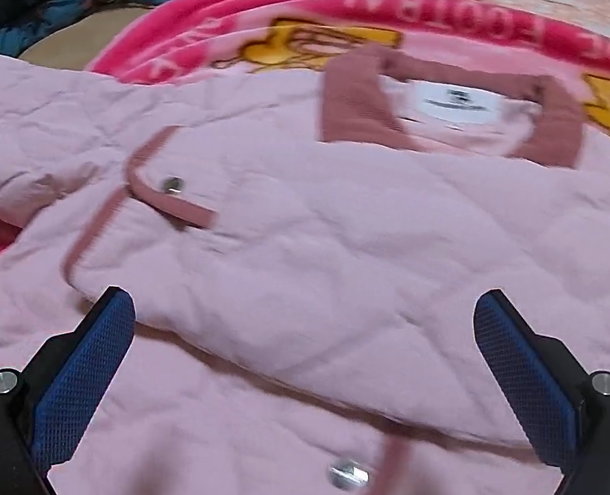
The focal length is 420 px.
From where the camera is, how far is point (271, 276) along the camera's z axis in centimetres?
20.7

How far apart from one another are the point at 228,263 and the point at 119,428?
10.5cm

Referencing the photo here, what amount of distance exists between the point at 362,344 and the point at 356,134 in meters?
0.174

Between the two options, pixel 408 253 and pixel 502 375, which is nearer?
pixel 502 375

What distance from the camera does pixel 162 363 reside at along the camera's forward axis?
0.686 feet

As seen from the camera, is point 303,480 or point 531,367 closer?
point 531,367

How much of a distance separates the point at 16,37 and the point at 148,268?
66.8 centimetres

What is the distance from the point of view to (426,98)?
0.349 m

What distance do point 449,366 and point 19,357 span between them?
23.4cm

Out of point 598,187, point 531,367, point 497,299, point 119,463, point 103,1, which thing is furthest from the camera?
point 103,1

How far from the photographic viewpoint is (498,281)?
0.645 feet

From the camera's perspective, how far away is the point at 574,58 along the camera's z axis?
1.343ft

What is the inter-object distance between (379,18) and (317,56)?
109 mm

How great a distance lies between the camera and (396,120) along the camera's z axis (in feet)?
1.011

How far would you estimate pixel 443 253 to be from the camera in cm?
20.7

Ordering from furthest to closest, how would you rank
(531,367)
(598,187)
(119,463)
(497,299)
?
(598,187) > (119,463) > (497,299) > (531,367)

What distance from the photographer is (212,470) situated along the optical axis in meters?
0.174

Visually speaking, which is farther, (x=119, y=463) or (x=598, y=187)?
(x=598, y=187)

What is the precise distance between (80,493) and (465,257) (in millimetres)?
227

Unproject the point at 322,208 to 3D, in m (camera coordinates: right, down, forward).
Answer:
(0.010, -0.021, 0.229)

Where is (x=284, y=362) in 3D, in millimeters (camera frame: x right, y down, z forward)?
(-9, 54, 191)

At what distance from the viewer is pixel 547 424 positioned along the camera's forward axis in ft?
0.236

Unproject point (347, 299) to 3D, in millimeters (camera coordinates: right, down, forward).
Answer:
(20, 25, 198)
